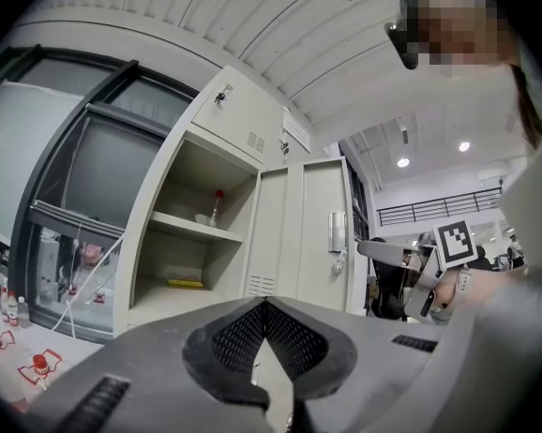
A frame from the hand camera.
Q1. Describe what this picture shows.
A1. A gripper with dark textured fingers faces a pale metal cabinet with an open door and a few items on its shelves, while a person at the right holds a device with a square marker, in a bright room with large windows on the left.

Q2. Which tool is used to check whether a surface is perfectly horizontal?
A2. A spirit level

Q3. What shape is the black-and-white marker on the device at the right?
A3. The black-and-white marker is square.

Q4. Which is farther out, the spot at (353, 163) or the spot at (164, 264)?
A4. the spot at (353, 163)

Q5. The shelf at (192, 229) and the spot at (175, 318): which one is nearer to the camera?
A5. the spot at (175, 318)

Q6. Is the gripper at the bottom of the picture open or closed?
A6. Closed, tips together at the far end

